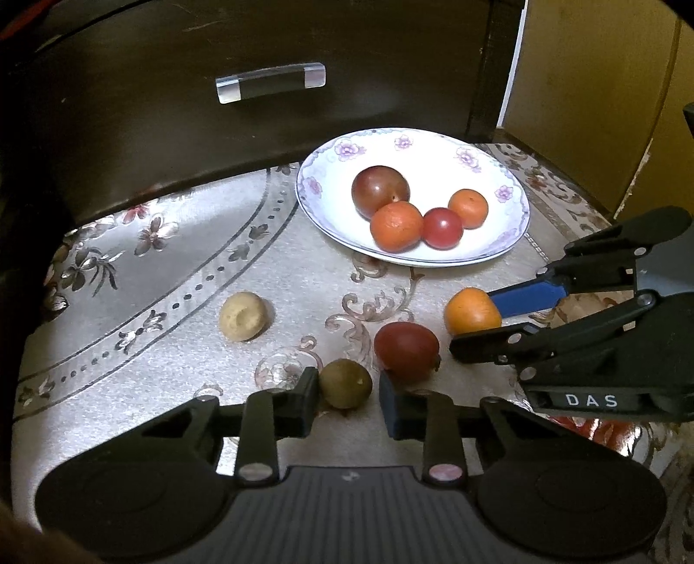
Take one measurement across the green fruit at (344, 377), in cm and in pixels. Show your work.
Actual size ~ 2.6 cm
Endpoints: (339, 358), (353, 410)
Size in the image = sqrt((353 - 339)**2 + (410 - 358)**2) = 54 px
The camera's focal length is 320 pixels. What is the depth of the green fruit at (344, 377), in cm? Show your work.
Distance from the camera = focal length * actual size / size in the image = 320 * 2.6 / 54 = 15.4 cm
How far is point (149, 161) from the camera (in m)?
0.23
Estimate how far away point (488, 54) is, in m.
0.24
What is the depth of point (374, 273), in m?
0.21
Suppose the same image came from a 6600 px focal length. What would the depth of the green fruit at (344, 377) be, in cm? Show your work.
Distance from the camera = focal length * actual size / size in the image = 6600 * 2.6 / 54 = 317.8 cm
